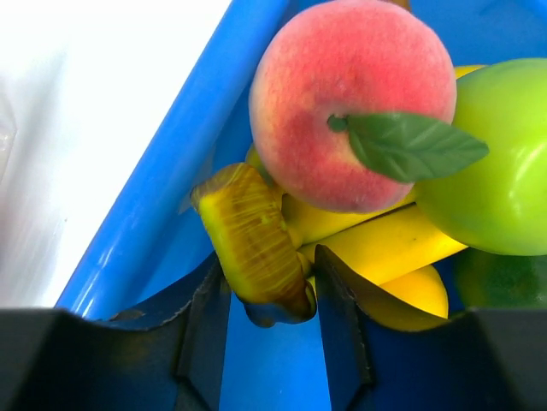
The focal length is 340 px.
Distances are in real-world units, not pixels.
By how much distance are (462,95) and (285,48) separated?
71 mm

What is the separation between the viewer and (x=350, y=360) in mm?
74

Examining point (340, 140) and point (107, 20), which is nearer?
point (340, 140)

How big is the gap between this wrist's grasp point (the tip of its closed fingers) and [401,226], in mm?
69

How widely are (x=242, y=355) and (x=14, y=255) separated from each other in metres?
0.16

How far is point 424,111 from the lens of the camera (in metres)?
0.10

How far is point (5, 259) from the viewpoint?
198mm

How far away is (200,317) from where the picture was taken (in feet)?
0.27

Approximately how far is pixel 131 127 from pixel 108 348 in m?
0.20

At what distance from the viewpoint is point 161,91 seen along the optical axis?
223 mm

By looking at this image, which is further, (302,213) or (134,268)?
(302,213)

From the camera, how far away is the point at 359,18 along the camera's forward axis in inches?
3.94

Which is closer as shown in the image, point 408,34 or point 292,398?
point 408,34

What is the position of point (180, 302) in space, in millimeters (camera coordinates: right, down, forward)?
(-24, 24, 85)

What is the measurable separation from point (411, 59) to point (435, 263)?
0.522ft

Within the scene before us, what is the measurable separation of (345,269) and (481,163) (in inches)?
2.43

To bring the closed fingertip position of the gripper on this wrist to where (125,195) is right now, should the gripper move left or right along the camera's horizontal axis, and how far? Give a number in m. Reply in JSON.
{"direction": "left", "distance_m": 0.046}

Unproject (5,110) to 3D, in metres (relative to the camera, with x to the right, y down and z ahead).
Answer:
(-0.164, -0.059, 0.200)

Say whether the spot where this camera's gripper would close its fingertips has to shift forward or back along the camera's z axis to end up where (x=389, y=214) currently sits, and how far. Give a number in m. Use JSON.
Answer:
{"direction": "forward", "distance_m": 0.021}

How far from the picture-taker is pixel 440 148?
0.10 m

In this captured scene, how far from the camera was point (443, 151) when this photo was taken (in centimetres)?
10.4

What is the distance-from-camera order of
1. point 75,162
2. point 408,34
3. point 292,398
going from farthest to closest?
point 292,398, point 75,162, point 408,34

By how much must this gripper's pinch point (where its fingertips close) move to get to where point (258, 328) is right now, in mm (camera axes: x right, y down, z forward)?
(-11, 64, 84)

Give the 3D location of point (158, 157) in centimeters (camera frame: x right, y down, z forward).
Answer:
(-3.8, -1.7, 10.6)

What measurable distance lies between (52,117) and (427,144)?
0.710 feet

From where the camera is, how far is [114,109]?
0.21 meters

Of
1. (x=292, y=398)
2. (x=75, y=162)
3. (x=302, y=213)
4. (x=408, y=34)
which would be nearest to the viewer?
(x=408, y=34)
